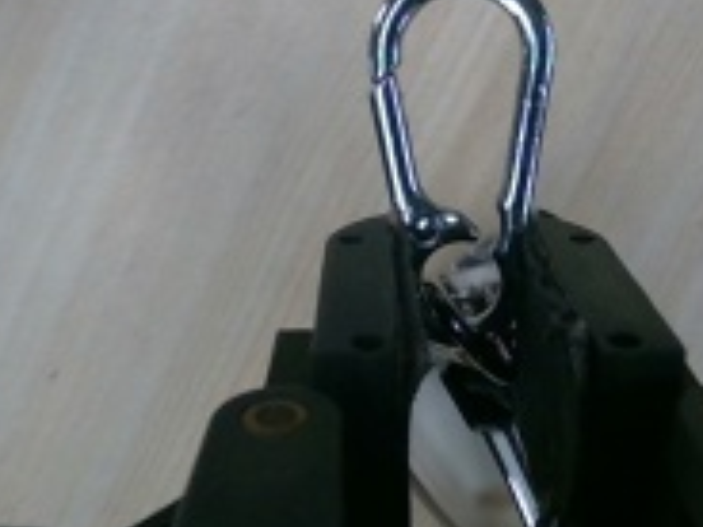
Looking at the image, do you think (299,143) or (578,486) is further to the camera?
(299,143)

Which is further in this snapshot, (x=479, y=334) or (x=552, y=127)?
(x=552, y=127)

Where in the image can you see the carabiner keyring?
[464, 93]

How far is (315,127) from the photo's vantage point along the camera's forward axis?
158 mm

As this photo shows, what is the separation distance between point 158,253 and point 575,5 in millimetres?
93

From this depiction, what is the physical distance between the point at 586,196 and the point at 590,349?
0.085 metres

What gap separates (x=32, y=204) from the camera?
0.166m

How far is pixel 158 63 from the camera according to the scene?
15.8 centimetres

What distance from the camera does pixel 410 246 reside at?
0.109 m

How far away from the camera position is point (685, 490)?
0.223 feet

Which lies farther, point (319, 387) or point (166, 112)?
point (166, 112)

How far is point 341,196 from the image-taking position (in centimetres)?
16.0

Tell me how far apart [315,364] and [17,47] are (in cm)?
11.4

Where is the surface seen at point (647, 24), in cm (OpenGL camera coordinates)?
(5.5, 4.4, -14.9)

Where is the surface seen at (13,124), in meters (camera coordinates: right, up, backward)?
(-0.065, 0.027, -0.163)

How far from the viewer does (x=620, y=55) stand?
0.150m

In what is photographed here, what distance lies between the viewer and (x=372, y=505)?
78 millimetres

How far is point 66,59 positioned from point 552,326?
4.51 inches
